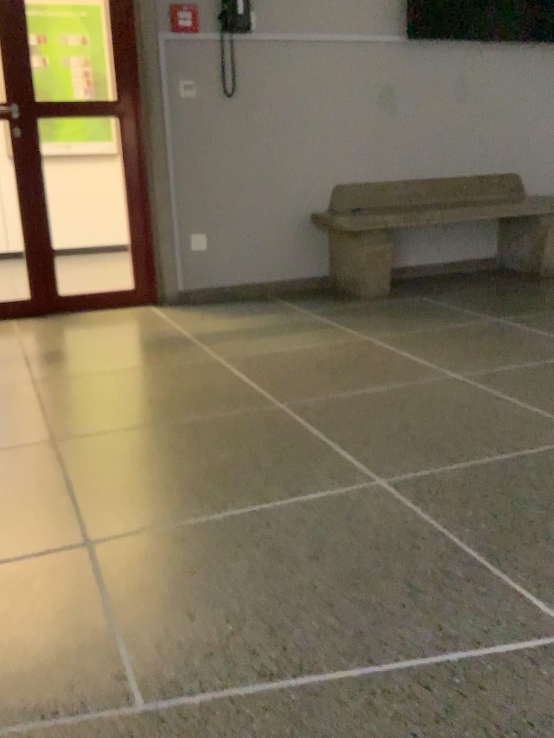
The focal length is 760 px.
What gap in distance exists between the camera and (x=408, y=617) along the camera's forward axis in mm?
1350

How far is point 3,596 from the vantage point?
1453 mm

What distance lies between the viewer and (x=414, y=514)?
5.66 feet

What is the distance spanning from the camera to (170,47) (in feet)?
13.1

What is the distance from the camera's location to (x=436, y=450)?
2084 millimetres

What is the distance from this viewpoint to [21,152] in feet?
12.9

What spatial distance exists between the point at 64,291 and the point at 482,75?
285 cm

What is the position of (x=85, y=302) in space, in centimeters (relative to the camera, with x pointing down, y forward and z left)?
(-38, 431, 108)

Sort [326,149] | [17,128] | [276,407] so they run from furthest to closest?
[326,149] > [17,128] > [276,407]

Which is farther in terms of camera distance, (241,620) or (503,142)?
(503,142)

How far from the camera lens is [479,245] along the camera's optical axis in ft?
15.0

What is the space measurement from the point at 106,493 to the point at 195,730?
863mm

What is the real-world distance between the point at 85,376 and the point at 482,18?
10.9 ft

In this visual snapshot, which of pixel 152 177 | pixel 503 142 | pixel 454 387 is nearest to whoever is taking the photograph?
pixel 454 387

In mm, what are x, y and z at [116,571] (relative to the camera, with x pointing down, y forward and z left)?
(404, 1528, 319)

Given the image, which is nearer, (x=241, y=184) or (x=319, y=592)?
(x=319, y=592)

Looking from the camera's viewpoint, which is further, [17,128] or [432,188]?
[432,188]

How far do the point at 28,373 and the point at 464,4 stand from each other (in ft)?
11.0

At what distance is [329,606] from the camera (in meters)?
1.39

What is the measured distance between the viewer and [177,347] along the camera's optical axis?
328cm

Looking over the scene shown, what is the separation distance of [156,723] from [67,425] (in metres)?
1.38

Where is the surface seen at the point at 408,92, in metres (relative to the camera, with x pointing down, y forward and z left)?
(-1.67, 4.58, -0.79)

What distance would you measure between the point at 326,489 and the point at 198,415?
686mm
